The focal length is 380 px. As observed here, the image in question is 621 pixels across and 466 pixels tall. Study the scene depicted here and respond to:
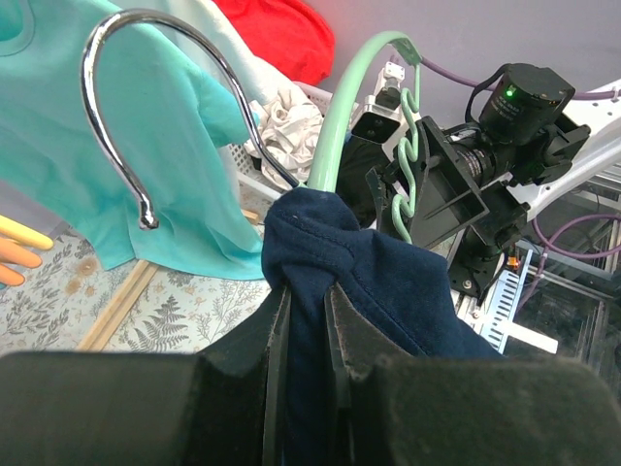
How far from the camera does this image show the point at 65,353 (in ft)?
0.12

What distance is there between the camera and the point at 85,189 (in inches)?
24.75

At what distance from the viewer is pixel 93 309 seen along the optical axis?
675mm

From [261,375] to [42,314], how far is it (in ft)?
2.59

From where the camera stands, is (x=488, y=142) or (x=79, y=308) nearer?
(x=488, y=142)

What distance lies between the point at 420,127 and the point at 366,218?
0.971 ft

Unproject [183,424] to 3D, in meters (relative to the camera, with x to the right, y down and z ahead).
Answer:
(-0.012, 0.018, 0.036)

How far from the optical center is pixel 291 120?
673 mm

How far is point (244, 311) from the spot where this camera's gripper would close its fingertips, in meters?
0.53

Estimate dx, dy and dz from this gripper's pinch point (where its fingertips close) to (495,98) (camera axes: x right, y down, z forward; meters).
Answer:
(0.176, -0.151, 0.205)

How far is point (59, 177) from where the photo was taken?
0.59 meters

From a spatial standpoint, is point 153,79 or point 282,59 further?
point 282,59

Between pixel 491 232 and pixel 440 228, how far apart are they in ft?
0.94

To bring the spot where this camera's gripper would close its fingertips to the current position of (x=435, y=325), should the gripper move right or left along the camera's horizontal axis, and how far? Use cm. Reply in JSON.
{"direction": "right", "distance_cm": 5.2}

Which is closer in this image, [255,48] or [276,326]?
[276,326]

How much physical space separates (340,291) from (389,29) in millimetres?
814

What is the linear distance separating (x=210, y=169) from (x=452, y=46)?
0.58 metres

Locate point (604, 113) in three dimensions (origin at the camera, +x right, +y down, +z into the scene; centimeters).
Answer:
(32.5, -13.9, 41.6)

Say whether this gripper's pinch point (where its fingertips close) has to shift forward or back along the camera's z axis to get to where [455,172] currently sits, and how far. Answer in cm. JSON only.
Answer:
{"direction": "forward", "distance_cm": 17.5}

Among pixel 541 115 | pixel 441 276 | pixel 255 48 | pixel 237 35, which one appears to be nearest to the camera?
pixel 441 276

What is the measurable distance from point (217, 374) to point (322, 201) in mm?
91

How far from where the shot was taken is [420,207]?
31.8cm

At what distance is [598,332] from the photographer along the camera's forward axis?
3.491 feet

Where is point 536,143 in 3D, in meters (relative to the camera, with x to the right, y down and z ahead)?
(0.234, -0.100, 0.392)

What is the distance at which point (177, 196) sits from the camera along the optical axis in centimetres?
62.0

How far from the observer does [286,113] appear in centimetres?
73.9

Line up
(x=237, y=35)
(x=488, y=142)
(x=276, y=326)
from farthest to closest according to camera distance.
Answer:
(x=237, y=35), (x=488, y=142), (x=276, y=326)
